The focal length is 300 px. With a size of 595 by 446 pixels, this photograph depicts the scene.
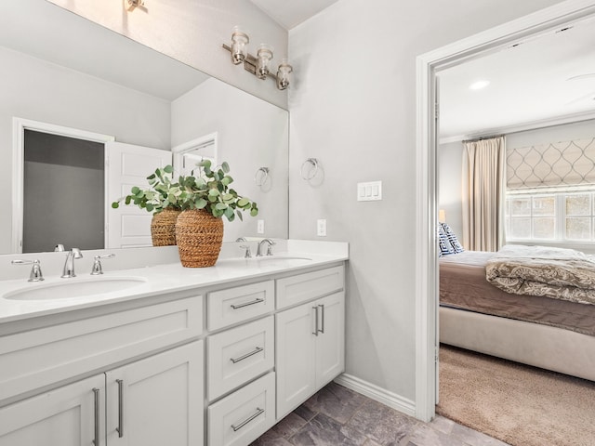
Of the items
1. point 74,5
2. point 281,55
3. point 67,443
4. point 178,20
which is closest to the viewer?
point 67,443

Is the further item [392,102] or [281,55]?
[281,55]

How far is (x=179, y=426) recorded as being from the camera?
101 centimetres

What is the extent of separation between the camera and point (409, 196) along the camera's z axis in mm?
1601

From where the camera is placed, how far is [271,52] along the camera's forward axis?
6.18 feet

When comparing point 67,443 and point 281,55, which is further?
point 281,55

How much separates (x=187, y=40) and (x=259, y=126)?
0.64m

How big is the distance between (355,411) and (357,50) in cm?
206

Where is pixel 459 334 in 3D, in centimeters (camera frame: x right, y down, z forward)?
(127, 88, 235)

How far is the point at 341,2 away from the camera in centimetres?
188

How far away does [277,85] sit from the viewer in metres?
2.10

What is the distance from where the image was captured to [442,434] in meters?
1.44

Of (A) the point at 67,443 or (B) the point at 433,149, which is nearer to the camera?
(A) the point at 67,443

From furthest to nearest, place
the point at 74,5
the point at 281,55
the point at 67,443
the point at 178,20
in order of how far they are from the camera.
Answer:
the point at 281,55
the point at 178,20
the point at 74,5
the point at 67,443

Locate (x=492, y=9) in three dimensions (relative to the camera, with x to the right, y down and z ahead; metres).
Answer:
(0.88, -0.97, 1.36)

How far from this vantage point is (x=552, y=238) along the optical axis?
4.37 meters

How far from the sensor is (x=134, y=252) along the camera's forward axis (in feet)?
4.67

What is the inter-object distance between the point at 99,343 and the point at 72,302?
14cm

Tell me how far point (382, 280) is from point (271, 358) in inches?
29.7

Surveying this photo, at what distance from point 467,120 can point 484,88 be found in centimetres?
110

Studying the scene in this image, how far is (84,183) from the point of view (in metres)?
1.31

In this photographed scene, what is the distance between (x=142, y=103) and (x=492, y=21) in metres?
1.68

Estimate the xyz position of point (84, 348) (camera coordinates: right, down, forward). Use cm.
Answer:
(-58, 34, 81)
